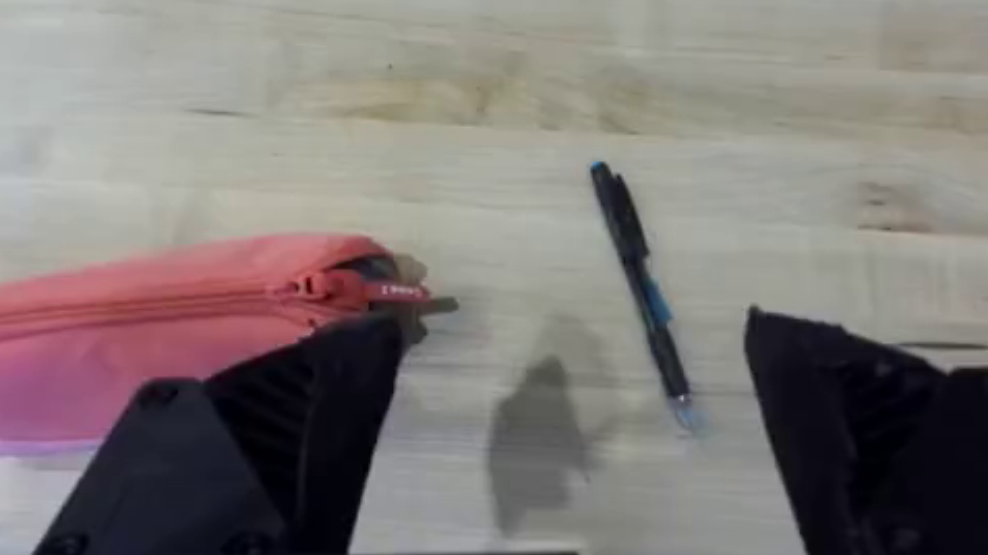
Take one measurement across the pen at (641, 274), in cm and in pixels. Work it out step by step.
Real size ≈ 14.4 cm
Edge pixels: (602, 162), (695, 428)
Size in pixels = √((695 - 602)² + (428 - 162)²) = 282 px
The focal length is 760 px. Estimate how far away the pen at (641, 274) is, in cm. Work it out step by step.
Distance from the camera = focal length · real size / size in pixels = 760 · 14.4 / 282 = 38.8 cm
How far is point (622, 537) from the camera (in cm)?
36.6
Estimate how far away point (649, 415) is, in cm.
37.8
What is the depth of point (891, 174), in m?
0.398
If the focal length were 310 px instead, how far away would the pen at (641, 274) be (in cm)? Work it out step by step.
Distance from the camera = focal length · real size / size in pixels = 310 · 14.4 / 282 = 15.8 cm
